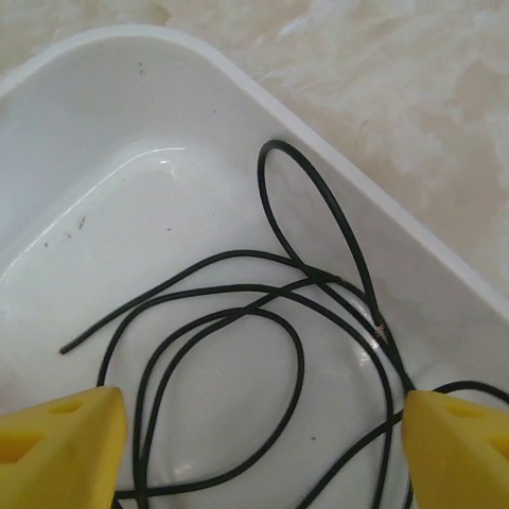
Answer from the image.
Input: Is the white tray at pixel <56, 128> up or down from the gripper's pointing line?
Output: up
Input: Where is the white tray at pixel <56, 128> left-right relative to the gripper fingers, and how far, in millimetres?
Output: left: 84
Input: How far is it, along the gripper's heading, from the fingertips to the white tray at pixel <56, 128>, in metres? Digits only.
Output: 0.102
